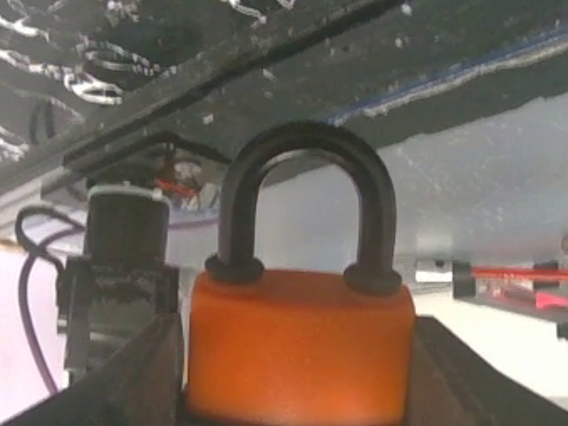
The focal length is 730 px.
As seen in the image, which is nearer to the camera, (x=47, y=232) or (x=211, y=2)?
(x=211, y=2)

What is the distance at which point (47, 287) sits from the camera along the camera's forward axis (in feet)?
2.768

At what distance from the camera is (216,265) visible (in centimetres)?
14.2

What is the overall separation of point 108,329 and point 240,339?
38.9cm

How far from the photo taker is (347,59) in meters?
0.376

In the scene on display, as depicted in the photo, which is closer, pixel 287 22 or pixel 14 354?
pixel 287 22

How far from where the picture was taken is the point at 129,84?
413mm

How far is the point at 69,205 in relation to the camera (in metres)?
0.631

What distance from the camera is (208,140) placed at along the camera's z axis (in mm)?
498

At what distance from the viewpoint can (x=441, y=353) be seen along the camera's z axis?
11.5 cm

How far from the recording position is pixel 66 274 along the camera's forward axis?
1.741ft

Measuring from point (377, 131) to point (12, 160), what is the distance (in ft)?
0.906

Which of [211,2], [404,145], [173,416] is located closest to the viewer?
[173,416]

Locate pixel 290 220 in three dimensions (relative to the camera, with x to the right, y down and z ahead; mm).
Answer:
(7, 8, 714)

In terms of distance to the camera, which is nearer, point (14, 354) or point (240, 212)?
point (240, 212)

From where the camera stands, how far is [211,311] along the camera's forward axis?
137 mm

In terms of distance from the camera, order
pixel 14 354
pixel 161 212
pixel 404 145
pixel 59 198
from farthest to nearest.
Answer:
pixel 14 354 → pixel 59 198 → pixel 161 212 → pixel 404 145

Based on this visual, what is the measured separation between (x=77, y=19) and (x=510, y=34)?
0.203m

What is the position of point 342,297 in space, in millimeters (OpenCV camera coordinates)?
(11, 16, 137)

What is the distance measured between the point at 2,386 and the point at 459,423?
79.2cm

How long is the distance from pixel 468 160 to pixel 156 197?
232 mm

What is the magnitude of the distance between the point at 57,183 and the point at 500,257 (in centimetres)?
45.6

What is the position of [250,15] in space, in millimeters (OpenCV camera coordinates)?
(-15, -89, 334)
